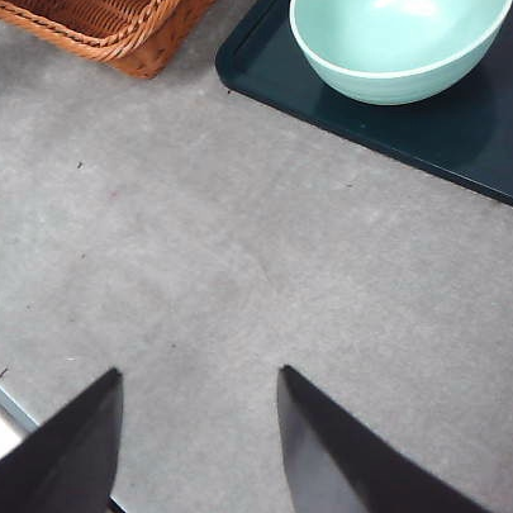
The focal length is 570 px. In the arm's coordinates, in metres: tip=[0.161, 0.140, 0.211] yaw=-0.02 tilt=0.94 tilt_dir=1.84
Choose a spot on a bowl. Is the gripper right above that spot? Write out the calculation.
Bowl: at (392, 22)
Where the gripper would land: (336, 491)
Error right in the picture ≈ 0.070 m
Error up in the picture ≈ 0.281 m
Picture right, in the arm's axes = (cos(yaw), sin(yaw)) = (cos(-0.02), sin(-0.02)) = (1.000, -0.020)
Picture up, in the arm's axes = (-sin(yaw), cos(yaw)) = (0.020, 1.000)
Move = error right × picture right + error up × picture up = 0.070 × (1.000, -0.020) + 0.281 × (0.020, 1.000) = (0.076, 0.280) m
Goal = tip + move = (0.161, 0.140) + (0.076, 0.280) = (0.237, 0.420) m
Length of the move = √(0.076² + 0.280²) = 0.290 m
Lined up (within 0.02 m)? 0.290 ≥ 0.02, so no
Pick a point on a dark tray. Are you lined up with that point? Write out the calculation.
Dark tray: at (507, 133)
Where the gripper would land: (336, 491)
Error right in the picture ≈ 0.117 m
Error up in the picture ≈ 0.183 m
Picture right, in the arm's axes = (cos(yaw), sin(yaw)) = (cos(-0.02), sin(-0.02)) = (1.000, -0.020)
Picture up, in the arm's axes = (-sin(yaw), cos(yaw)) = (0.020, 1.000)
Move = error right × picture right + error up × picture up = 0.117 × (1.000, -0.020) + 0.183 × (0.020, 1.000) = (0.121, 0.181) m
Goal = tip + move = (0.161, 0.140) + (0.121, 0.181) = (0.282, 0.321) m
Length of the move = √(0.121² + 0.181²) = 0.218 m
Lined up (within 0.02 m)? 0.218 ≥ 0.02, so no
